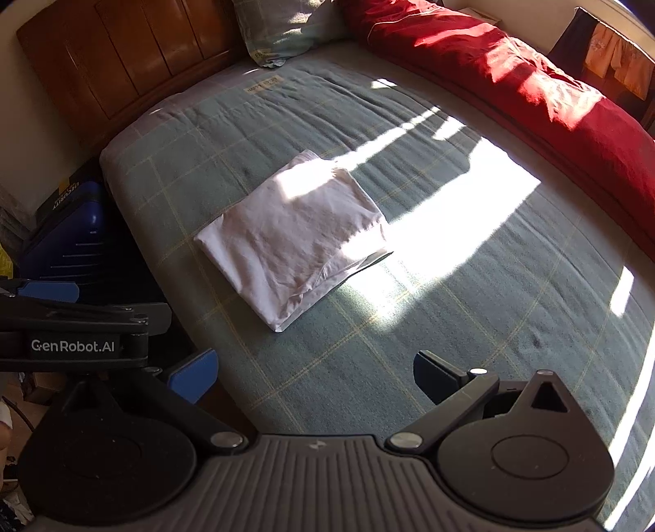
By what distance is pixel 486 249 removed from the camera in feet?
1.542

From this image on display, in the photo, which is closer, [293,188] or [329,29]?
[293,188]

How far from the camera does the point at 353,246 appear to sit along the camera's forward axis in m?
0.459

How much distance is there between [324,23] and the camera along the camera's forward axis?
31.43 inches

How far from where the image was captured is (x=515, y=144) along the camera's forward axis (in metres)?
0.586

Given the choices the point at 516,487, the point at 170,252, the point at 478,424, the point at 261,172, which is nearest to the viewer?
the point at 516,487

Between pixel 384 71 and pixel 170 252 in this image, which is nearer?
pixel 170 252

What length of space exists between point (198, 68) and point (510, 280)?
1.086m

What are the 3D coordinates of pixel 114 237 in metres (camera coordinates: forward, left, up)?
(0.689, 0.546, 0.121)

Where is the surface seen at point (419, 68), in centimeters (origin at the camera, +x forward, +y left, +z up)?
(71.3, -30.7, 63.8)

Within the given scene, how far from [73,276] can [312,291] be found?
0.710 m

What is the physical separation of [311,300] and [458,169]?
1.375ft

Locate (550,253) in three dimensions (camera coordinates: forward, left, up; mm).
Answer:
(457, -445, 54)

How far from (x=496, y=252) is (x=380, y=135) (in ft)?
1.152

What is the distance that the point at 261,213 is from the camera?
495mm

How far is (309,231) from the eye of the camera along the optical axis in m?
0.478

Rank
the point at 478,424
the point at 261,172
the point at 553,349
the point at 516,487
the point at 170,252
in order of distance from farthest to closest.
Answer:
1. the point at 261,172
2. the point at 170,252
3. the point at 553,349
4. the point at 478,424
5. the point at 516,487

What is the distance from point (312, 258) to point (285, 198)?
0.124 m

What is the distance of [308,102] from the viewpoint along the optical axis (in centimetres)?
68.6

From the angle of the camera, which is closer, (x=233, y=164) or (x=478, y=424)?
(x=478, y=424)

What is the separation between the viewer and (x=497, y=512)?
0.109ft

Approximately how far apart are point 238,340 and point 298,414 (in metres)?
0.139

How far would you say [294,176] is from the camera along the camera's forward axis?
0.526m
